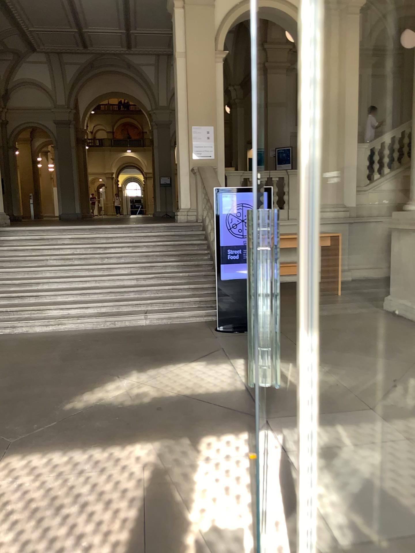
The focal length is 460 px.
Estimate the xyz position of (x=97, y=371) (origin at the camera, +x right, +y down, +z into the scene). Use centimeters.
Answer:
(-105, 97, 441)

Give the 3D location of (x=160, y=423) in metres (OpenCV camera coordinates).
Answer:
(-0.34, 1.12, 3.35)

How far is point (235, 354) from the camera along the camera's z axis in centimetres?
493

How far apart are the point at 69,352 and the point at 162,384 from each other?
143 centimetres

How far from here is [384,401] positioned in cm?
356

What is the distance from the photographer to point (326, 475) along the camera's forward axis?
264cm

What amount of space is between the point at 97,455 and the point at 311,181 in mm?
2241

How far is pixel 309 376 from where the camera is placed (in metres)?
1.65

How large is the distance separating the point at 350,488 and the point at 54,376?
9.40 ft

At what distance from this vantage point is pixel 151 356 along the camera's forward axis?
4844 mm

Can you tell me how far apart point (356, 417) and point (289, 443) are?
63cm

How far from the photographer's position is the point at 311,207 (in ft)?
5.26

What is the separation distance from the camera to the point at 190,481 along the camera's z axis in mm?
2605

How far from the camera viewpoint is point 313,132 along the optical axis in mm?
1607

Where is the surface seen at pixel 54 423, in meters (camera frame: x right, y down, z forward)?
(-1.12, 1.13, 3.38)

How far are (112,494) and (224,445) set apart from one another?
81cm

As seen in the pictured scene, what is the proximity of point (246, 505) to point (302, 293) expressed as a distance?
4.49 ft

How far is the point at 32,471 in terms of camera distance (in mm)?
2748
